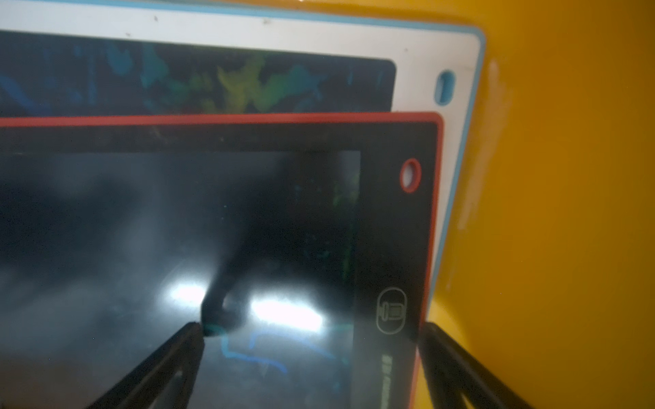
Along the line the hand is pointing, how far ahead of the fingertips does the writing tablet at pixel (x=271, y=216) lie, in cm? 1.7
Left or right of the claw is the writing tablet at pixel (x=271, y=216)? left
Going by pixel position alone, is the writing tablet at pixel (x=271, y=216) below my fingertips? no
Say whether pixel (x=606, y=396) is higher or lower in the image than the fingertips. lower
